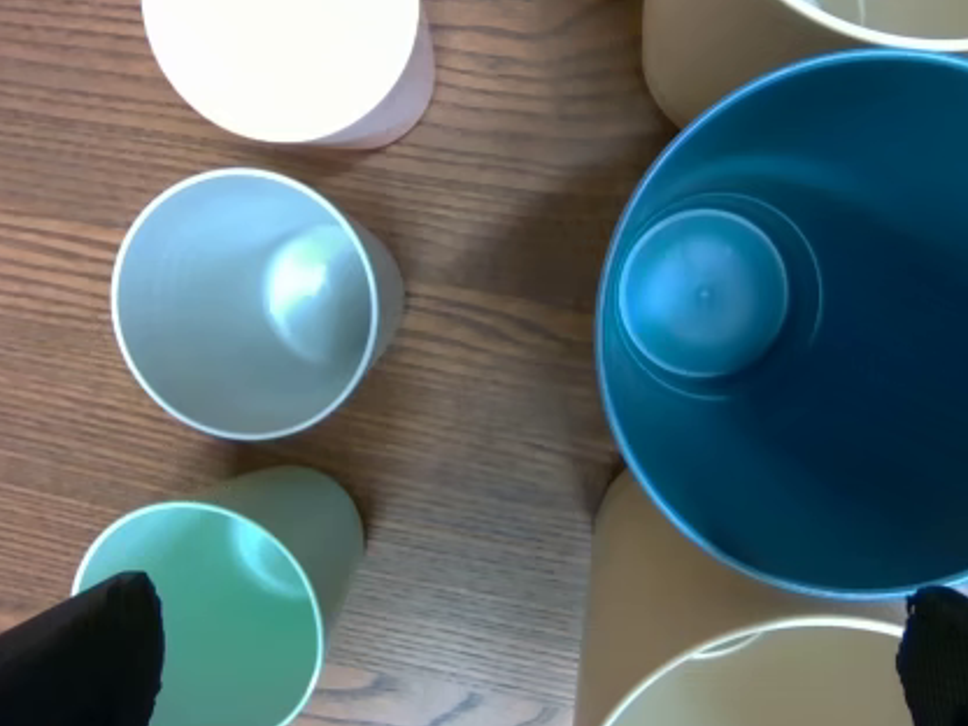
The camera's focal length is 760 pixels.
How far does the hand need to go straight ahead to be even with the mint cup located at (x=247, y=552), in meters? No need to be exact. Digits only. 0.17
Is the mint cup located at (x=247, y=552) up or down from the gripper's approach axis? down
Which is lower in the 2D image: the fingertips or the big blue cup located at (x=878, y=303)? the fingertips
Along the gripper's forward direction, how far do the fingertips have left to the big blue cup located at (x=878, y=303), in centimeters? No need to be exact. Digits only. 13
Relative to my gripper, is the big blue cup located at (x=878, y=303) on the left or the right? right
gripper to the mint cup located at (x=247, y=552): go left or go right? left
